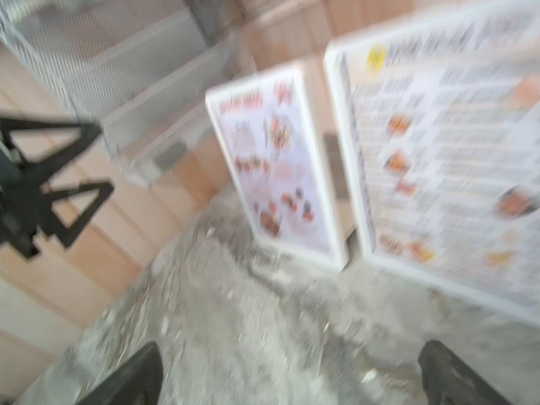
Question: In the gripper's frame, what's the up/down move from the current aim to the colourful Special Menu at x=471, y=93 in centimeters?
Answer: Around 7.0 centimeters up, I think.

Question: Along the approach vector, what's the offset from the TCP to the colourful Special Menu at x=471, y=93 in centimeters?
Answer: 11.8 centimeters along the approach axis.

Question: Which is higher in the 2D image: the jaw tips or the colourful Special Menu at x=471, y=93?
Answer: In the 2D image, the colourful Special Menu at x=471, y=93 appears higher than the jaw tips.

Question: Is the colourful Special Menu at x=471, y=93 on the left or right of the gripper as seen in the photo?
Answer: Pretty sure it's right.

